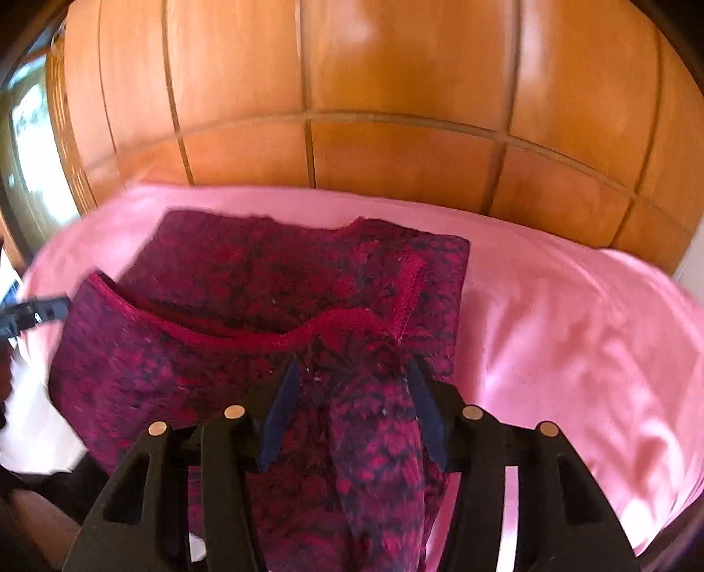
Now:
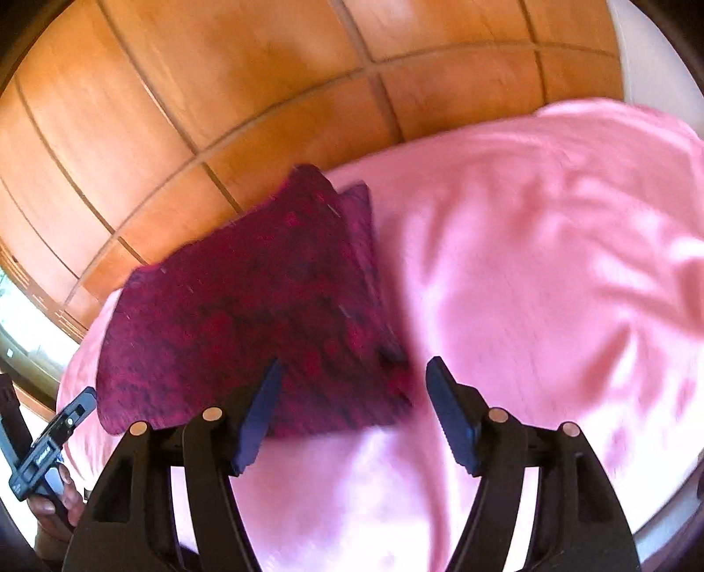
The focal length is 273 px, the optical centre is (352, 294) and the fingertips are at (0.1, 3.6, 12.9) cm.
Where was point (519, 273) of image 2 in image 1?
[547, 392]
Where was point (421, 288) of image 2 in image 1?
[485, 373]
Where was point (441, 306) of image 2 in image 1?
[492, 395]
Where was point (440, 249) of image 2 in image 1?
[505, 347]
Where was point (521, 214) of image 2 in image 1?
[564, 345]
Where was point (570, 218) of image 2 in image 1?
[594, 367]
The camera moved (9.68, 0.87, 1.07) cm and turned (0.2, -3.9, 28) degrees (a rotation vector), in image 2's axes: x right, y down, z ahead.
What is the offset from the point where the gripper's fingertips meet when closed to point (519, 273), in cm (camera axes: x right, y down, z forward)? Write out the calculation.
Same point in image 1: (547, 392)
Lens distortion: too large to triangulate
Depth by eye ≈ 16.9 cm
Right of the camera ≈ 12.0 cm
Down from the camera ≈ -1.5 cm
Offset = (right, down, depth) − fingertips = (12.0, -1.5, 16.9) − (0.1, 3.6, 12.9) = (11.9, -5.1, 4.0) cm
Between the fingers? no
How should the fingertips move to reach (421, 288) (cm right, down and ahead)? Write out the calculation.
Same point in image 1: (485, 373)
Lens distortion: too large to triangulate
Depth by eye ≈ 19.6 cm
Right of the camera = (x − centre x) × depth ÷ focal length = (421 − 352) × 19.6 ÷ 273 = 5.0 cm
Down from the camera = (y − centre y) × depth ÷ focal length = (288 − 294) × 19.6 ÷ 273 = -0.4 cm
Offset = (right, down, depth) − fingertips = (5.0, -0.4, 19.6) − (0.1, 3.6, 12.9) = (4.9, -4.0, 6.7) cm
Between the fingers? no
